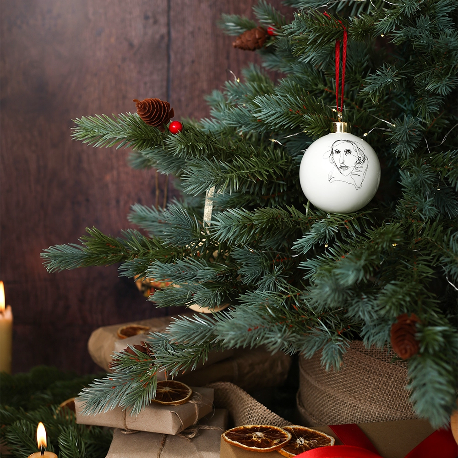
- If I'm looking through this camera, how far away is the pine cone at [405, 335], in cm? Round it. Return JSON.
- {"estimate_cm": 51}
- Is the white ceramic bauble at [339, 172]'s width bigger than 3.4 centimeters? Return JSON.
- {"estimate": true}
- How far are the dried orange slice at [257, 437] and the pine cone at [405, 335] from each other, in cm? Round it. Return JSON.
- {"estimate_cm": 22}
